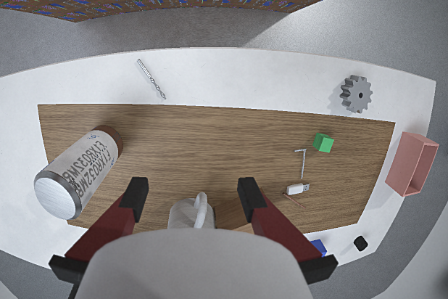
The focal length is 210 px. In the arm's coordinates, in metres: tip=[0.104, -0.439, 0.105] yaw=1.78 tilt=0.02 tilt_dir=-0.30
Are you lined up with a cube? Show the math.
Cube: at (322, 142)
Where the gripper would land: (194, 117)
Error right in the image ≈ 0.178 m
Error up in the image ≈ -0.025 m
Image right, in the arm's axes = (cos(yaw), sin(yaw)) = (cos(1.78), sin(1.78)) = (-0.208, 0.978)
Image up, in the arm's axes = (-sin(yaw), cos(yaw)) = (-0.978, -0.208)
Move = error right × image right + error up × image up = 0.178 × (-0.208, 0.978) + (-0.025) × (-0.978, -0.208) = (-0.013, 0.179) m
Goal = tip + move = (0.104, -0.439) + (-0.013, 0.179) = (0.091, -0.260) m
Distance to move = √((-0.013)² + 0.179²) = 0.179 m
Lined up (within 0.02 m)? 0.179 ≥ 0.02, so no
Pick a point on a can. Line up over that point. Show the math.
Can: at (77, 173)
Where the gripper would land: (194, 117)
Error right in the image ≈ -0.101 m
Error up in the image ≈ -0.018 m
Image right, in the arm's axes = (cos(yaw), sin(yaw)) = (cos(1.78), sin(1.78)) = (-0.208, 0.978)
Image up, in the arm's axes = (-sin(yaw), cos(yaw)) = (-0.978, -0.208)
Move = error right × image right + error up × image up = -0.101 × (-0.208, 0.978) + (-0.018) × (-0.978, -0.208) = (0.039, -0.095) m
Goal = tip + move = (0.104, -0.439) + (0.039, -0.095) = (0.143, -0.534) m
Distance to move = √(0.039² + (-0.095)²) = 0.103 m
Lined up to begin with (within 0.02 m)? 0.103 ≥ 0.02, so no
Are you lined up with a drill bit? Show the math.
Drill bit: at (150, 77)
Where the gripper would land: (194, 117)
Error right in the image ≈ -0.053 m
Error up in the image ≈ 0.051 m
Image right, in the arm's axes = (cos(yaw), sin(yaw)) = (cos(1.78), sin(1.78)) = (-0.208, 0.978)
Image up, in the arm's axes = (-sin(yaw), cos(yaw)) = (-0.978, -0.208)
Move = error right × image right + error up × image up = -0.053 × (-0.208, 0.978) + 0.051 × (-0.978, -0.208) = (-0.039, -0.062) m
Goal = tip + move = (0.104, -0.439) + (-0.039, -0.062) = (0.065, -0.501) m
Distance to move = √((-0.039)² + (-0.062)²) = 0.073 m
Lined up (within 0.02 m)? 0.073 ≥ 0.02, so no
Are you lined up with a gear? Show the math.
Gear: at (356, 93)
Where the gripper would land: (194, 117)
Error right in the image ≈ 0.226 m
Error up in the image ≈ 0.046 m
Image right, in the arm's axes = (cos(yaw), sin(yaw)) = (cos(1.78), sin(1.78)) = (-0.208, 0.978)
Image up, in the arm's axes = (-sin(yaw), cos(yaw)) = (-0.978, -0.208)
Move = error right × image right + error up × image up = 0.226 × (-0.208, 0.978) + 0.046 × (-0.978, -0.208) = (-0.092, 0.211) m
Goal = tip + move = (0.104, -0.439) + (-0.092, 0.211) = (0.012, -0.228) m
Distance to move = √((-0.092)² + 0.211²) = 0.230 m
Lined up (within 0.02 m)? 0.230 ≥ 0.02, so no
